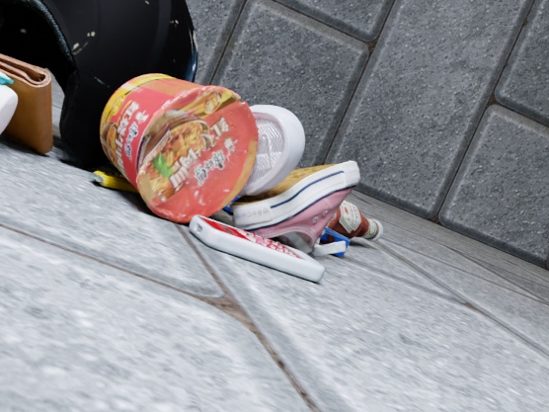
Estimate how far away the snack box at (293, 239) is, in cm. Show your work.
Endpoints: (232, 208), (339, 211)
Actual size ~ 13.4 cm
Size in pixels = sqrt((339 - 232)**2 + (211 - 208)**2) = 107 px
Focal length ~ 910 px
Distance = focal length * actual size / size in pixels = 910 * 13.4 / 107 = 114.0 cm
